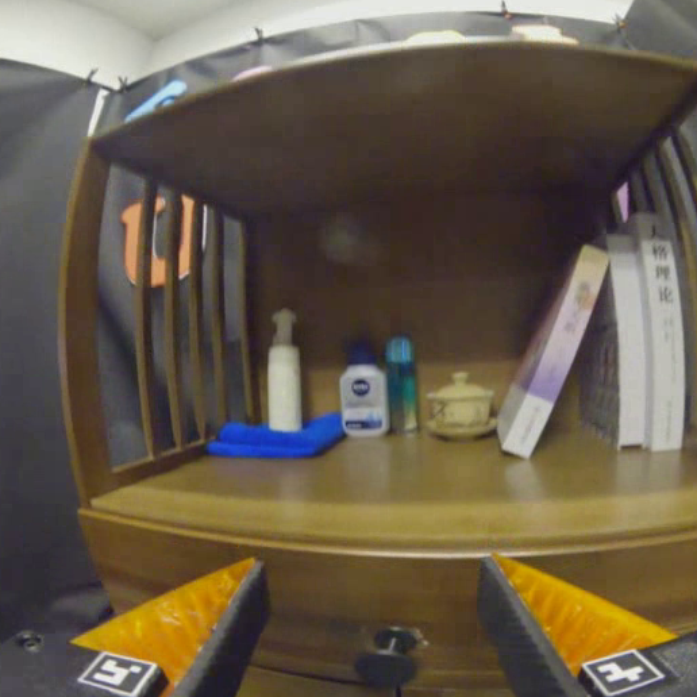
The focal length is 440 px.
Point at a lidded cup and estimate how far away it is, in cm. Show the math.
Location: (459, 407)
Edges: (427, 405), (493, 405)
Span in pixels = 493 − 427 = 66 px
Real span ≈ 7.7 cm
Depth = focal length × real span ÷ span in pixels = 440 × 7.7 ÷ 66 = 51.3 cm
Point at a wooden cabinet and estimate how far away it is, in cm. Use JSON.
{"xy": [438, 549], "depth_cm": 23.5}
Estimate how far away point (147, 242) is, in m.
0.38
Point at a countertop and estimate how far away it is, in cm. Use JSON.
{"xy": [438, 480], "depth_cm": 36.1}
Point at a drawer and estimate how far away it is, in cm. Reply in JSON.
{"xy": [396, 601], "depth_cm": 22.7}
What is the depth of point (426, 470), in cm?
39.0
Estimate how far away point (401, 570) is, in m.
0.23
